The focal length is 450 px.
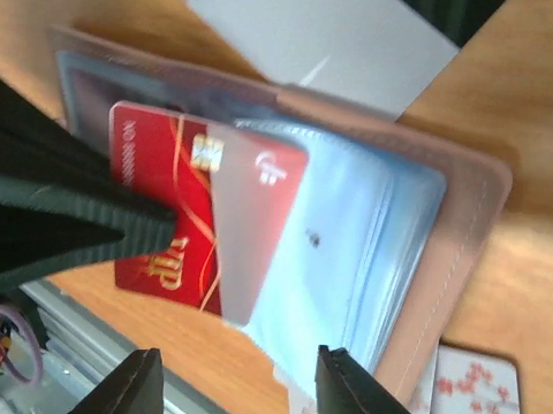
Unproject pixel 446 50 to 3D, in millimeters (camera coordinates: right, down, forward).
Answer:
(34, -32, 95)

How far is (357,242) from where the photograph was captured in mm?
119

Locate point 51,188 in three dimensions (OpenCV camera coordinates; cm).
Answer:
(-6.0, -0.5, 11.6)

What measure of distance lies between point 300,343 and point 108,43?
0.392ft

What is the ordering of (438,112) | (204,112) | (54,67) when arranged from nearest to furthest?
(438,112) → (204,112) → (54,67)

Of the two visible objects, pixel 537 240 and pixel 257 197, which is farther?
pixel 257 197

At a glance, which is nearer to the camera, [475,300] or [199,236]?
[475,300]

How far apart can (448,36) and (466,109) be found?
16 mm

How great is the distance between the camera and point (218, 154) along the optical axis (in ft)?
0.416

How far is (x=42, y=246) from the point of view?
0.455 ft

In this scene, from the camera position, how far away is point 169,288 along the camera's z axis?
16.6cm

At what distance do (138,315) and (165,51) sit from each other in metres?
0.163

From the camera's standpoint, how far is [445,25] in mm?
93

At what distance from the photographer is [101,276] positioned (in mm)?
256

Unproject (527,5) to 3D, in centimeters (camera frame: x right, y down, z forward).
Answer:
(4.4, -3.6, 8.4)

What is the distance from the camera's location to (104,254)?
0.462ft

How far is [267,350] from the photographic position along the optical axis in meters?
0.165

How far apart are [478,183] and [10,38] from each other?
0.194m

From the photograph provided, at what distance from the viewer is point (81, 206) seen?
0.406ft

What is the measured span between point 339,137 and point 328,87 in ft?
0.041

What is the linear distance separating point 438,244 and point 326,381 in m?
0.054

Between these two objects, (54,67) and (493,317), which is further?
(54,67)

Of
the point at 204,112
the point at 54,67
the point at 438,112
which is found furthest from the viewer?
the point at 54,67
